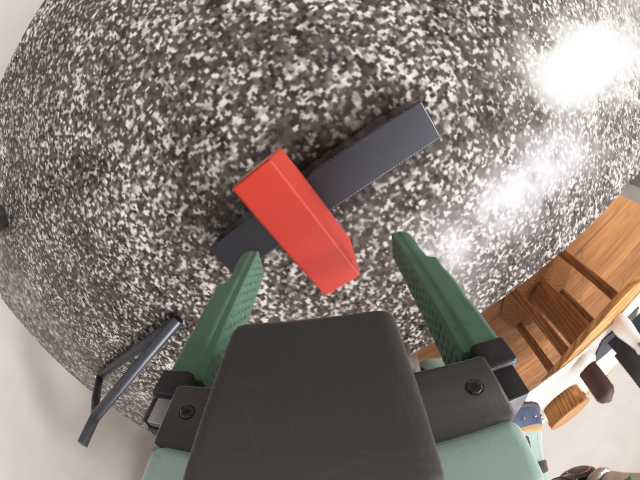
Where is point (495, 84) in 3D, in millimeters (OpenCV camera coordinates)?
(174, -154, 205)

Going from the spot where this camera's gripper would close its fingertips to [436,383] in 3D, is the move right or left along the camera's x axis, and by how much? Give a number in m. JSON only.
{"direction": "right", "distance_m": 0.023}

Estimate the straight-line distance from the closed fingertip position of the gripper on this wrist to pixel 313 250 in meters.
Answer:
0.010

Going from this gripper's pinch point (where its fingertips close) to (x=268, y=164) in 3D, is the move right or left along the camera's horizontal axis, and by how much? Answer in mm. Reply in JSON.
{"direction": "left", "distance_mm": 33}

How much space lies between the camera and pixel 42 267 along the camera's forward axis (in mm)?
280

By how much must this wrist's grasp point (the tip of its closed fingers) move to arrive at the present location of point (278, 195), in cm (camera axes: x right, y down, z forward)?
(-2.8, -3.4, -1.0)

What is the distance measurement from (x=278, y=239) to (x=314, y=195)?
0.050 metres

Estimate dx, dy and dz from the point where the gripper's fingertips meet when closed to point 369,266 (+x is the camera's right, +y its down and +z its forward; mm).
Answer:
(48, 19, 120)

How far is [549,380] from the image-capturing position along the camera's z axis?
0.797m

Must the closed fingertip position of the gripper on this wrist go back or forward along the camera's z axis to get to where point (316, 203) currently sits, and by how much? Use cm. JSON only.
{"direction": "forward", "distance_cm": 2.2}

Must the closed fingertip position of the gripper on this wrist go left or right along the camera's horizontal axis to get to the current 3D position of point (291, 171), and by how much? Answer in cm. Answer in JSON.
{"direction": "left", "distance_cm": 2.3}

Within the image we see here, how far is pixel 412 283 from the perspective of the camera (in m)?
0.126

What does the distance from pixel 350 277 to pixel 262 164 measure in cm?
9.2

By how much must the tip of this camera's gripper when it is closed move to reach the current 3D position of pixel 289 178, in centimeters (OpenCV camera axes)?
(-2.2, -4.5, -0.8)

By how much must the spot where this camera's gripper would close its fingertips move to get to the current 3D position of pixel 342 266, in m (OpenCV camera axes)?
(0.011, 0.009, 0.011)

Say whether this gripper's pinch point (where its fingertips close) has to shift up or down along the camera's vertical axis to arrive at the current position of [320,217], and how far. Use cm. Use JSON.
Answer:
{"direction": "up", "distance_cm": 2.3}

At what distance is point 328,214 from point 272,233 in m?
0.055

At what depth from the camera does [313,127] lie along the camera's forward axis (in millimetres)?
227

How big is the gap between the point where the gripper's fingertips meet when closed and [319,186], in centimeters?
6.9

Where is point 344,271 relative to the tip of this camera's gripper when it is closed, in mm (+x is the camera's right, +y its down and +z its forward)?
(12, 12, 13)
